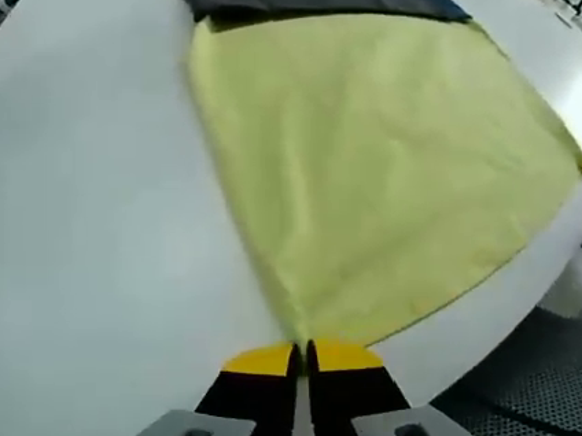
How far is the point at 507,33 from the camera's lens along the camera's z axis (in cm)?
29.1

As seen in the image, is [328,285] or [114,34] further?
[114,34]

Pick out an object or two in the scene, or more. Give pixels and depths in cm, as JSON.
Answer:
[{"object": "shared white table", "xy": [62, 213], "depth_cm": 13.2}, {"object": "flat yellow cloth", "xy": [378, 158], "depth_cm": 16.3}]

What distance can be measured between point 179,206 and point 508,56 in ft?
1.34

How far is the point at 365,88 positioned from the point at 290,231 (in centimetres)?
11.7

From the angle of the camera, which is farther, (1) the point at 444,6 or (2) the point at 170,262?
(1) the point at 444,6

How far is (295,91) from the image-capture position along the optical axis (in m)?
0.17

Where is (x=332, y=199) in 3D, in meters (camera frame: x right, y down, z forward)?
(0.022, -0.010, 0.151)

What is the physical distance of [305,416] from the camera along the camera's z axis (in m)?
0.11

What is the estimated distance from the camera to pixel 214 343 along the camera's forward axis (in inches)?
4.76

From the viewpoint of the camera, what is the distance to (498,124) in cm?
19.5

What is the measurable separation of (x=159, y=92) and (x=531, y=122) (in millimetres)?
333

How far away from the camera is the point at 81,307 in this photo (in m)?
0.12

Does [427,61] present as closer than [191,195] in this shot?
No

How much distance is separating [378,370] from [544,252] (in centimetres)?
18.1

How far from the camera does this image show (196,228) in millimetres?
139

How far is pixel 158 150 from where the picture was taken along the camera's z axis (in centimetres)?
15.2

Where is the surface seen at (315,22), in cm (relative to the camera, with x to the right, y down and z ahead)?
(1.9, -16.7, 20.8)
